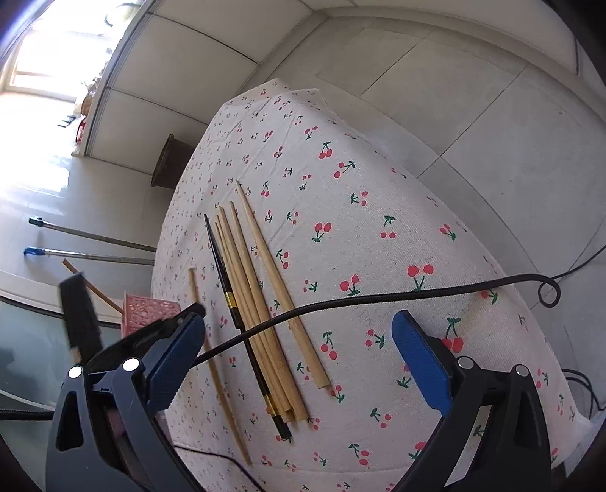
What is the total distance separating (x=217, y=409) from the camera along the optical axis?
22.3 centimetres

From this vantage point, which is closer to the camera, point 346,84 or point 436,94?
point 436,94

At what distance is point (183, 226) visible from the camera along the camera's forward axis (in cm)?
38.7

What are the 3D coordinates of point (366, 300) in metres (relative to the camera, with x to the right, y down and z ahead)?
(0.037, 0.028, 0.123)

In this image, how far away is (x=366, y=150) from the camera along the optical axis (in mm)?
156

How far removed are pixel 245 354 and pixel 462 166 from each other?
0.425 meters

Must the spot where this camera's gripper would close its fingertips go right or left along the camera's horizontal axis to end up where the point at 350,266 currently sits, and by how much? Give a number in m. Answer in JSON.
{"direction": "right", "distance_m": 0.030}

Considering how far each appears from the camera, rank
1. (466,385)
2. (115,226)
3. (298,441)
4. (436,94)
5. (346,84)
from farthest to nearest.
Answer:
(115,226), (346,84), (436,94), (298,441), (466,385)

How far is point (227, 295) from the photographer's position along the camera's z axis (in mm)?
220

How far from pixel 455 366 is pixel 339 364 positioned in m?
0.079

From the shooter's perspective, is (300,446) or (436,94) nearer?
(300,446)

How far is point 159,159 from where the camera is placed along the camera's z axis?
39.03 inches

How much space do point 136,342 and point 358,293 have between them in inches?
6.70

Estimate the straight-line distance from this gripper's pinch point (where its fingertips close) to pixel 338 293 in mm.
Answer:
28

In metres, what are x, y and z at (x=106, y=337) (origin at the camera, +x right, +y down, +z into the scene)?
(-0.516, 0.235, 0.435)

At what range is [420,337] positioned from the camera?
8.3cm

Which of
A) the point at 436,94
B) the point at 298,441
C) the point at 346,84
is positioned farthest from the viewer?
the point at 346,84

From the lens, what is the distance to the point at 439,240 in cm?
10.3

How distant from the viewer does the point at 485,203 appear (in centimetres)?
27.7

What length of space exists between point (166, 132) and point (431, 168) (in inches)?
46.48

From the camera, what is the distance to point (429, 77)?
359mm

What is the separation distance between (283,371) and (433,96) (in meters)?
0.548

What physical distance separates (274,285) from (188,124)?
116.9cm

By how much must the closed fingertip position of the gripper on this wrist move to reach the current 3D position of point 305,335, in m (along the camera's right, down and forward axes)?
(0.004, 0.022, 0.023)

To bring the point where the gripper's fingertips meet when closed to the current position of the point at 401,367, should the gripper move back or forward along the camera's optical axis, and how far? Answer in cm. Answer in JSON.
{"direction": "back", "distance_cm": 2.7}

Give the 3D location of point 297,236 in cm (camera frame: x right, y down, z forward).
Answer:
(-0.1, -1.1, 17.8)

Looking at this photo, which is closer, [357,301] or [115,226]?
[357,301]
